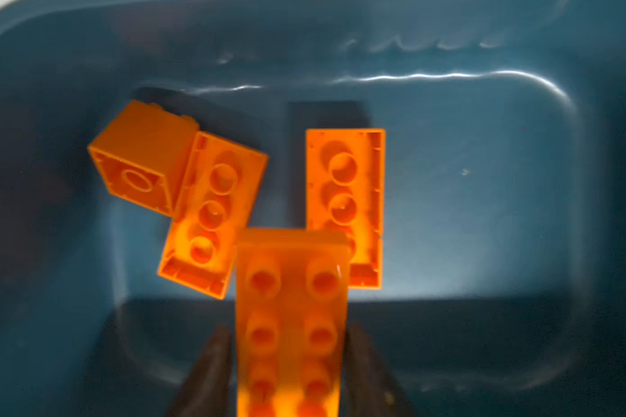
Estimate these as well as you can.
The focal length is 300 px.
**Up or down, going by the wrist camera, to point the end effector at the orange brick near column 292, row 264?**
Up

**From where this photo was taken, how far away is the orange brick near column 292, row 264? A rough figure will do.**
~3 inches

